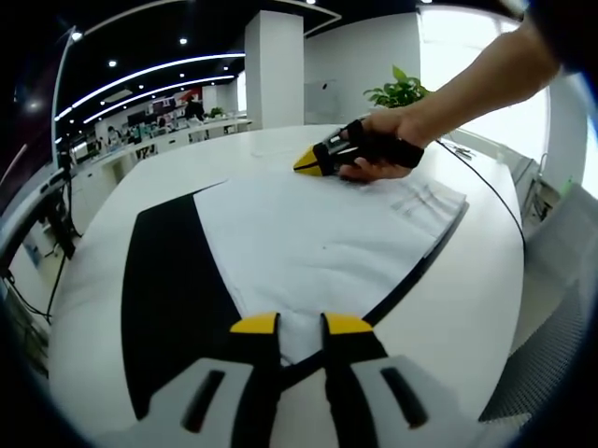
The range from the camera to the spot at [359, 161] is 24.7 cm.
The black cover at pixel [168, 280] lies at roughly 14.6 cm from the camera.
From where the picture was taken, the page at pixel [299, 233] is about 19.6 cm away.
Relative to the camera, the spot at [218, 101] sits at a depth of 542.8 cm.
From the lens, the spot at [195, 286] is about 14.4 cm away.
